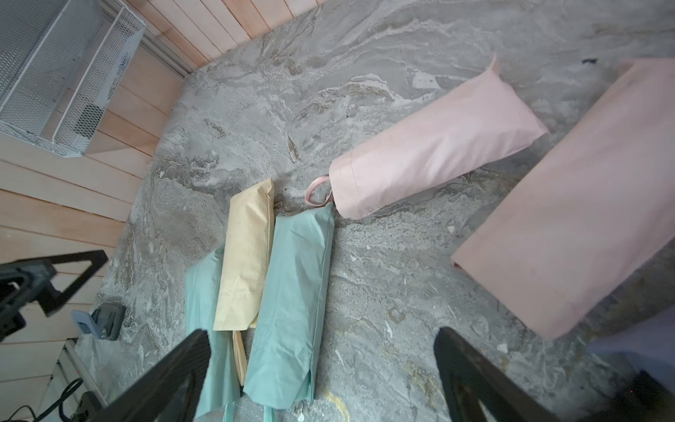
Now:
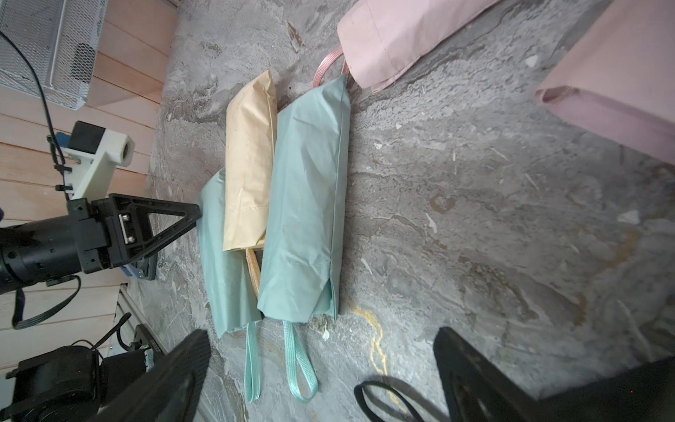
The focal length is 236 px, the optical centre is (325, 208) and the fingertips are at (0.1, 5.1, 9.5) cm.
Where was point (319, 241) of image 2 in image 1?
[304, 336]
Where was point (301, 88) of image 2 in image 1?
[295, 192]
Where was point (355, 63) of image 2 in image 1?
[340, 201]
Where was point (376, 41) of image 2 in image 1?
[355, 194]
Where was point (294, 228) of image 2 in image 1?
[284, 323]
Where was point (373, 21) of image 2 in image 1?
[355, 180]
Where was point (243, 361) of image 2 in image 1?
out of view
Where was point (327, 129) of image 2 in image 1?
[316, 243]
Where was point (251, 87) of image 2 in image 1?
[255, 190]
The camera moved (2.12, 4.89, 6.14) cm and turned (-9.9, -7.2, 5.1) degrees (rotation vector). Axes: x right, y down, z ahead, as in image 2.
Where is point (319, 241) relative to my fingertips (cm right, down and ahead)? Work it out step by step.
In image 1: (304, 336)
Lens distortion: small, but non-square pixels can throw off triangulation
Depth by eye ≈ 17.1 cm
Right of the camera ≈ -0.4 cm
Down from the camera ≈ 2.2 cm
From the fingertips = (right, down, depth) − fingertips = (-0.4, 2.2, 17.1) − (0.1, 5.1, 9.5) = (-0.5, -2.9, 7.6) cm
Is that point where the fingertips would close? no
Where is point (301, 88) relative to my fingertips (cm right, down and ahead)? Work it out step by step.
In image 1: (295, 192)
Lens distortion: small, but non-square pixels can throw off triangulation
Depth by eye ≈ 25.9 cm
Right of the camera ≈ -2.6 cm
Down from the camera ≈ -12.3 cm
From the fingertips = (right, down, depth) − fingertips = (-2.6, -12.3, 25.9) − (0.1, 5.1, 9.5) = (-2.7, -17.4, 16.4) cm
Is that point where the fingertips would close? no
